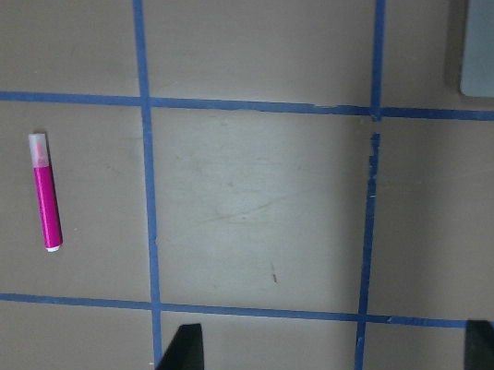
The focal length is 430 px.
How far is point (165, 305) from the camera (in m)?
0.497
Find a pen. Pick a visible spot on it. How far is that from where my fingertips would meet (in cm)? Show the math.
Where the fingertips would meet: at (331, 331), depth ≈ 16.0 cm
Pen: at (44, 193), depth ≈ 44.8 cm
Ahead = object depth − fingertip depth = 44.8 − 16.0 = 28.8 cm
Right of the fingertips ≈ -27.8 cm
Down from the fingertips ≈ -4.1 cm
Straight-line distance = √(ahead² + right² + down²) = √(28.8² + (-27.8)² + (-4.1)²) = 40.2 cm
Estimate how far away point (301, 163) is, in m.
0.443
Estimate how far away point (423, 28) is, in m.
0.402
